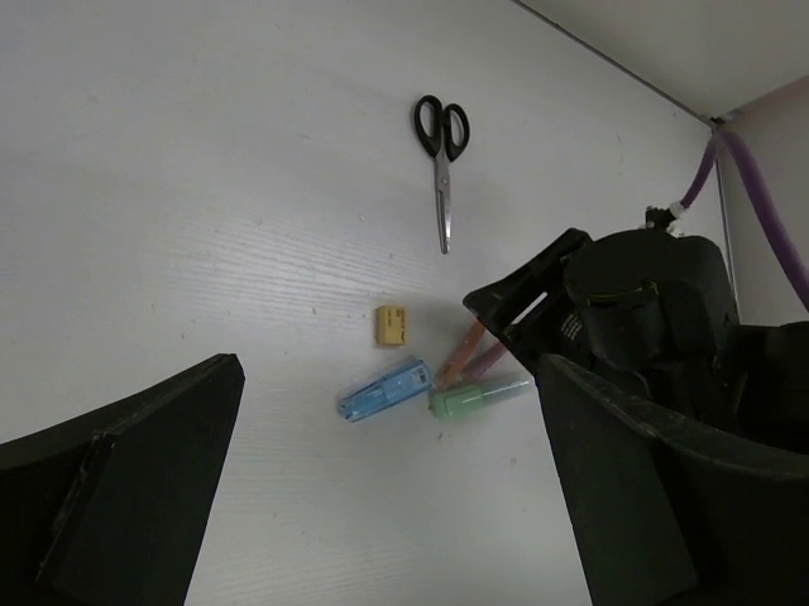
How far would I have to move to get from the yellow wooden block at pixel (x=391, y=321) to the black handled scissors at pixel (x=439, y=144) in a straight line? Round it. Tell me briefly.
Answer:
Close to 19 centimeters.
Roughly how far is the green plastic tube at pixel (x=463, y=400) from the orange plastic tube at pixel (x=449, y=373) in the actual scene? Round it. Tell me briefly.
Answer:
3 centimeters
